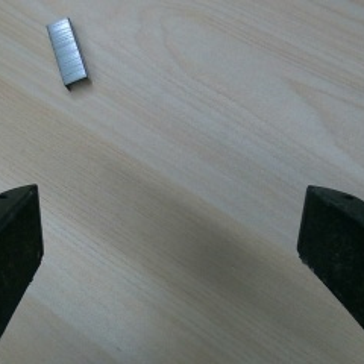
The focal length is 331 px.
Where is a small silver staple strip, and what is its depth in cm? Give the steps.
Location: (69, 50)
Edge pixels: (54, 57), (78, 49)
Apparent size = sqrt((78 - 54)**2 + (57 - 49)**2) = 25 px
Physical size ~ 1.3 cm
Depth = focal length * physical size / apparent size = 331 * 1.3 / 25 = 17.2 cm
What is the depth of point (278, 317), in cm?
13.8
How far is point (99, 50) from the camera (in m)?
0.17
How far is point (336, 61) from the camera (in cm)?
15.2
